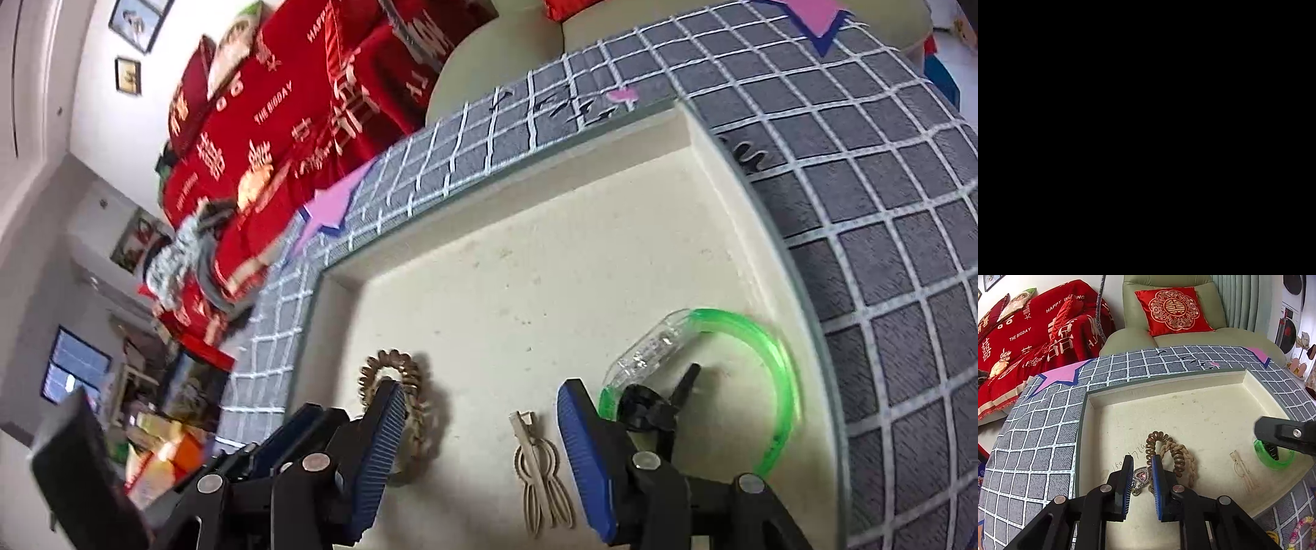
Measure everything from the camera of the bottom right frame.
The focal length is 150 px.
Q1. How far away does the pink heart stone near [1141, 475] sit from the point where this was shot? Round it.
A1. 15 cm

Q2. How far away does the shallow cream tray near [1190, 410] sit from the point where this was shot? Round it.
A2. 21 cm

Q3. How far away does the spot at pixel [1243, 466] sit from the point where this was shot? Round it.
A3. 14 cm

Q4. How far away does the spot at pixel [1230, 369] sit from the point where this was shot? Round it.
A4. 23 cm

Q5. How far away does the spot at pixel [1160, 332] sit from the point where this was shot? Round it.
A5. 78 cm

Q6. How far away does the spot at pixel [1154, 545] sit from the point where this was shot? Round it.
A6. 10 cm

